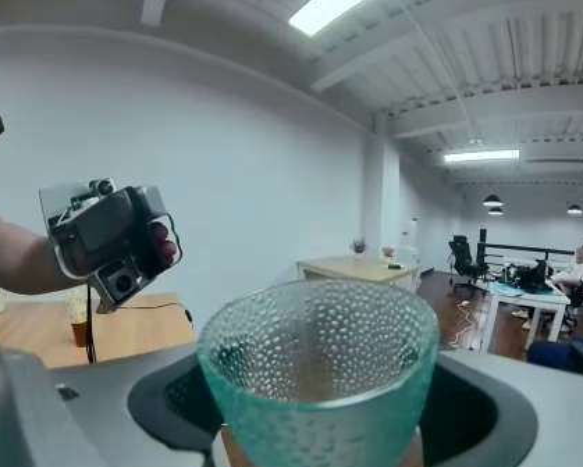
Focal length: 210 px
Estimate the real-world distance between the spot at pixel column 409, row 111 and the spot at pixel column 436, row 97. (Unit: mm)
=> 486 millimeters.
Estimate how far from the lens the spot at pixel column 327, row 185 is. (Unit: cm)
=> 243.9 centimeters.
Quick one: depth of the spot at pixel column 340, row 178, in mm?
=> 2550 millimeters.
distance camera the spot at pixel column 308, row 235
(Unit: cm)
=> 232.3 centimeters.
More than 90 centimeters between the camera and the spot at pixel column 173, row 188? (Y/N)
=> Y.
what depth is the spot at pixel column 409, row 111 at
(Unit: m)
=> 2.558 meters.
